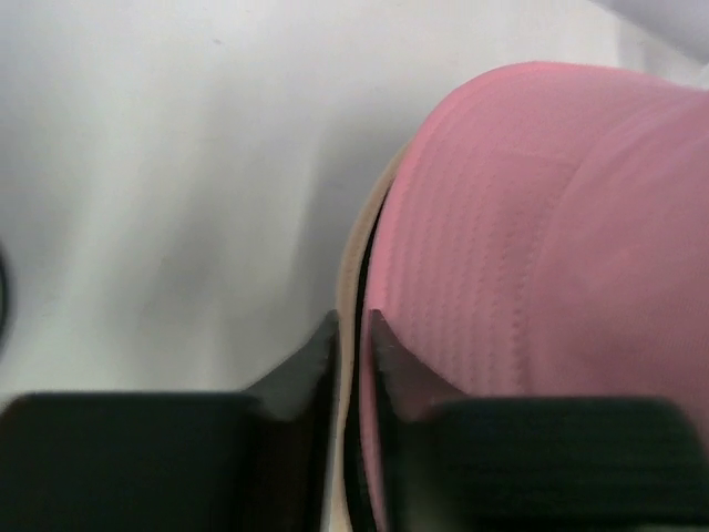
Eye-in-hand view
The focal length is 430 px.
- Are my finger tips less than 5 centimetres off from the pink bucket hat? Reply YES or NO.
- NO
